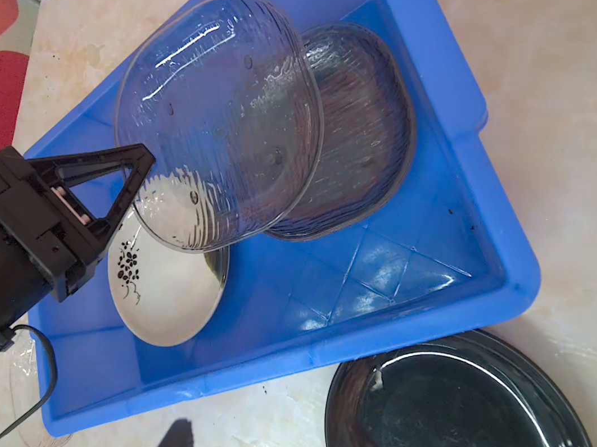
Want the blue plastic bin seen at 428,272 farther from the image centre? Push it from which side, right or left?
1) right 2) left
2
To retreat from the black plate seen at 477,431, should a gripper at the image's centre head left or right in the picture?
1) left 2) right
1
